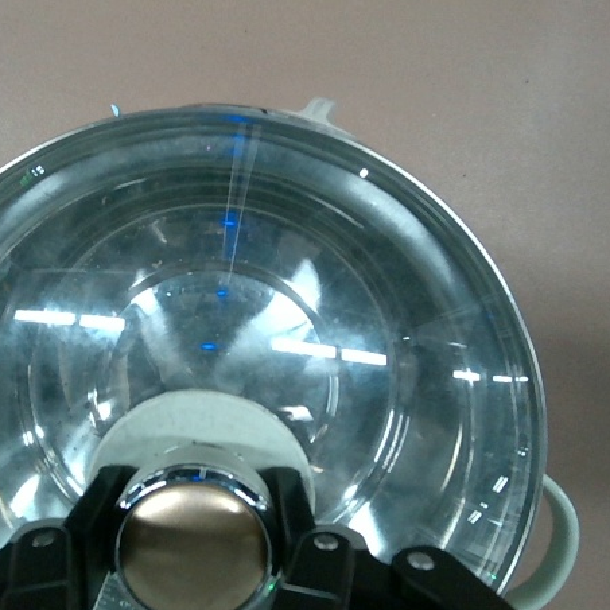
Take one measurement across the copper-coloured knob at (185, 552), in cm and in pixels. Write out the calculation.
Actual size ≈ 3.8 cm
Edges: (117, 552), (268, 552)
Size in pixels = 268 - 117 = 151 px
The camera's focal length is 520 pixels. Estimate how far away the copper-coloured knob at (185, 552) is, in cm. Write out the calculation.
Distance = focal length * actual size / size in pixels = 520 * 3.8 / 151 = 13.1 cm
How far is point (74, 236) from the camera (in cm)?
19.4
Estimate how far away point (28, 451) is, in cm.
21.1
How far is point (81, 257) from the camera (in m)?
0.20
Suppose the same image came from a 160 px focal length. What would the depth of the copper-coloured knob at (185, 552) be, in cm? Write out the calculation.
Distance = focal length * actual size / size in pixels = 160 * 3.8 / 151 = 4.0 cm
